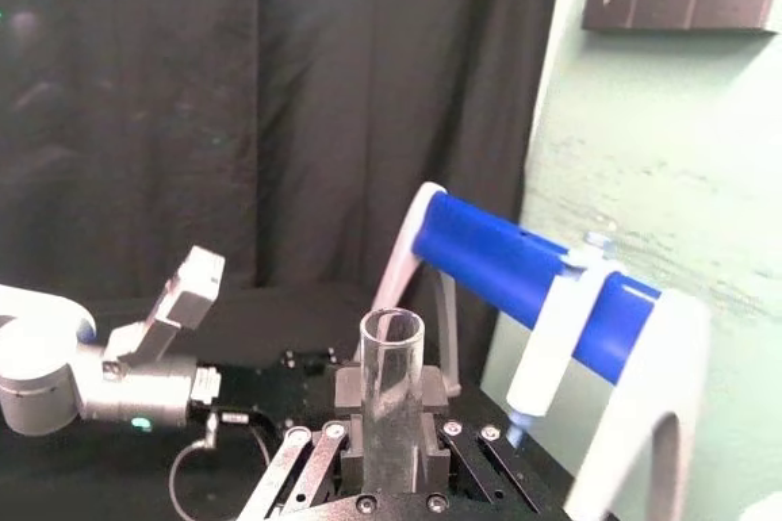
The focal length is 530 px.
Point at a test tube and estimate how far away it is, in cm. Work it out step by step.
Location: (393, 332)
Endpoints: (361, 401), (421, 401)
Size in the image = 421 - 361 = 60 px
True size ≈ 1.5 cm
Distance from the camera = focal length · true size / size in the image = 530 · 1.5 / 60 = 13.2 cm
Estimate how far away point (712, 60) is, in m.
0.691
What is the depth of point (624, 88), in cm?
80.9
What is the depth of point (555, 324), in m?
0.375
